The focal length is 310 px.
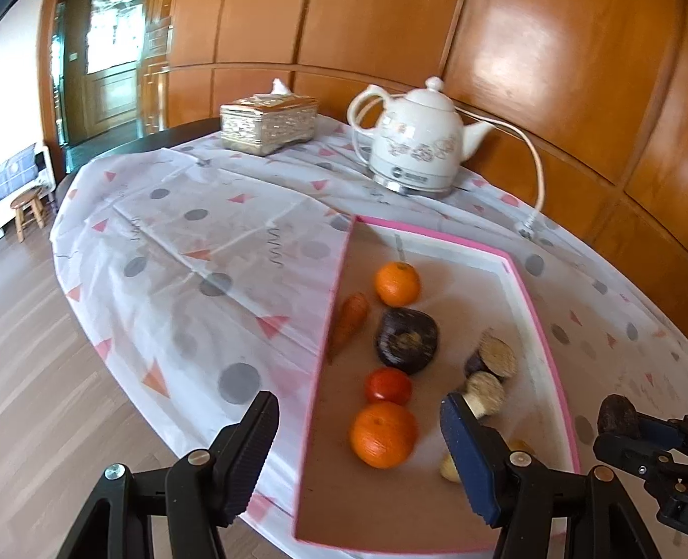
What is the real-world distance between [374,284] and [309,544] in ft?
0.666

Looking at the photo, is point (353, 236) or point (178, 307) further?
point (353, 236)

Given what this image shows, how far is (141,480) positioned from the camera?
0.057 metres

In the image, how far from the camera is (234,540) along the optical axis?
44.0 cm

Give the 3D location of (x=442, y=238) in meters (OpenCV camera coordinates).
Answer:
(0.110, -0.048, 0.331)

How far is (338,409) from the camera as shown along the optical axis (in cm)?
18.7

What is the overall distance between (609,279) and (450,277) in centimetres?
37.5

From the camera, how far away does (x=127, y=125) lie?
2.583 meters

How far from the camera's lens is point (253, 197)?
391mm

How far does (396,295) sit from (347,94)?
572 millimetres

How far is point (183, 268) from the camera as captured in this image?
10.56 inches

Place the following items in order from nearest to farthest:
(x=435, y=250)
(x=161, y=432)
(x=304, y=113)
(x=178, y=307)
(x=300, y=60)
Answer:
1. (x=161, y=432)
2. (x=178, y=307)
3. (x=435, y=250)
4. (x=304, y=113)
5. (x=300, y=60)

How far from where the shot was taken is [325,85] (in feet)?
2.069

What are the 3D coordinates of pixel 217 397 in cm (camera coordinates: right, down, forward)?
(-8.7, 7.8, 18.5)

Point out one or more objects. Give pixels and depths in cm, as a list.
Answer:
- carrot (348, 319): 22.8 cm
- dark round fruit (406, 339): 20.7 cm
- gold tissue box (269, 122): 49.0 cm
- pink-rimmed tray (460, 296): 29.3 cm
- tomato (388, 385): 18.1 cm
- patterned tablecloth (201, 247): 29.7 cm

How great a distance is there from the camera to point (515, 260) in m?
0.367

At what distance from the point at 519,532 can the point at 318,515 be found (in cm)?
13.2

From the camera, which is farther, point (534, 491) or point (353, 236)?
point (353, 236)
